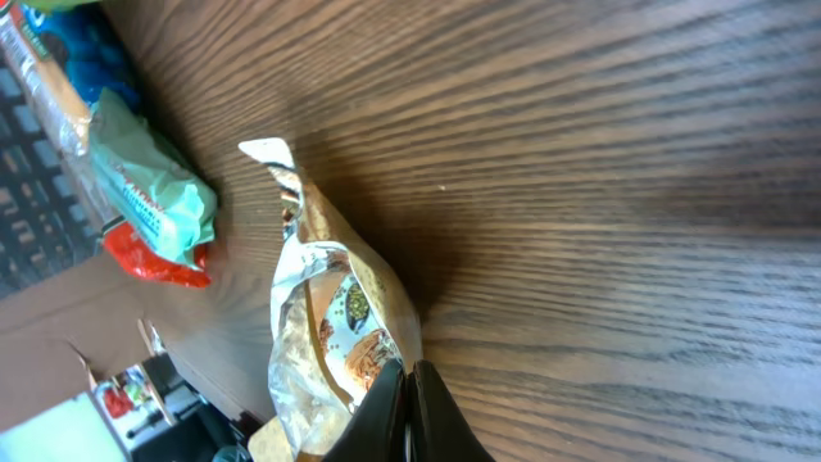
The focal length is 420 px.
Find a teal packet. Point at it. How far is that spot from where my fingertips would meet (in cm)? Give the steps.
Where the fingertips would meet: at (406, 382), depth ≈ 9.5 cm
Teal packet: at (163, 199), depth ≈ 24.7 cm
Forward = object depth − fingertip depth = 24.7 − 9.5 = 15.2 cm
Right of the fingertips ≈ -14.5 cm
Down from the fingertips ≈ -5.3 cm
Total distance = √(forward² + right² + down²) = √(15.2² + (-14.5)² + (-5.3)²) = 21.7 cm
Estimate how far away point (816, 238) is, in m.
0.077
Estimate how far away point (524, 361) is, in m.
0.142
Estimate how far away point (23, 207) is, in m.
0.382
